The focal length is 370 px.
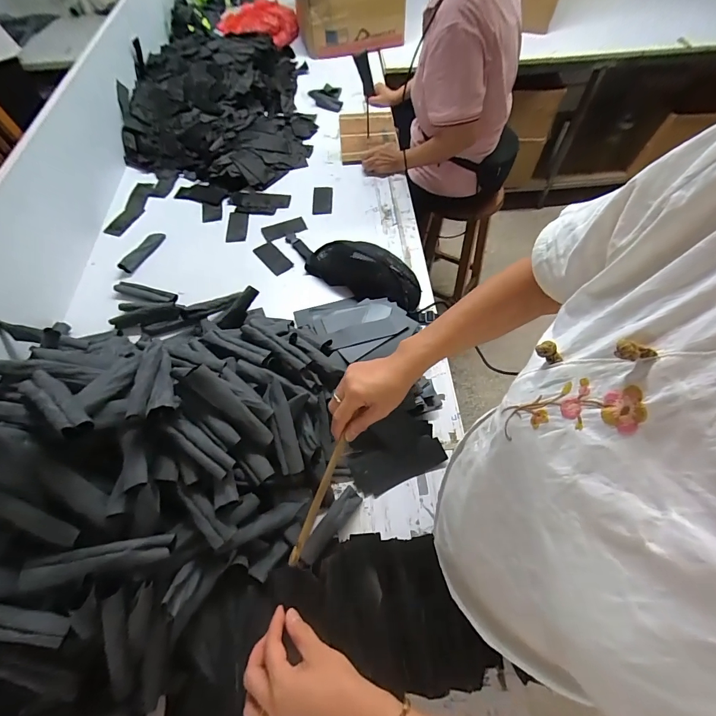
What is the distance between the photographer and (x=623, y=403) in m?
0.22

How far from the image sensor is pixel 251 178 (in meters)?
1.08

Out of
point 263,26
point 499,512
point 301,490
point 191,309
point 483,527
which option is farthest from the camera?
point 263,26

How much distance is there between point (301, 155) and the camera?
118.8 centimetres

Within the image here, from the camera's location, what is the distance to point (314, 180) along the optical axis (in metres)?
1.14

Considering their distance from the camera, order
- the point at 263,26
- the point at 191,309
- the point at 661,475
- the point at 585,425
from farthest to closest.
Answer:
the point at 263,26 > the point at 191,309 > the point at 585,425 > the point at 661,475

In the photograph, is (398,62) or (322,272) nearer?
(322,272)

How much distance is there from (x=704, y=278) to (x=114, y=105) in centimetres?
148.1

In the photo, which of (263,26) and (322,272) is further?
(263,26)

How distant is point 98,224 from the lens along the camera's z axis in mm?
994

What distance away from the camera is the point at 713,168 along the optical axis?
0.686ft

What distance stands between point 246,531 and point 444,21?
110.7 centimetres

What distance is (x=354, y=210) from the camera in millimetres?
1059

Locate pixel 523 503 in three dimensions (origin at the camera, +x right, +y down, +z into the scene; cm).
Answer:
(11.4, 10.1, 25.7)

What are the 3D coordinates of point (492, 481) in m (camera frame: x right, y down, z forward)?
(0.110, 0.102, 0.306)

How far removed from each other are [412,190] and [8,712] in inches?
53.22

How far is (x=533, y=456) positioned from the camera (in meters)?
0.25

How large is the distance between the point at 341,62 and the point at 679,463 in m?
1.66

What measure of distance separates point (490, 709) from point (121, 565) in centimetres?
52.0

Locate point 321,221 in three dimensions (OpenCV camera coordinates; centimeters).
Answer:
(-10.3, -38.5, 105.0)

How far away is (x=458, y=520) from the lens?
40.5 centimetres

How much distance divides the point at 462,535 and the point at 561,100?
7.107 ft
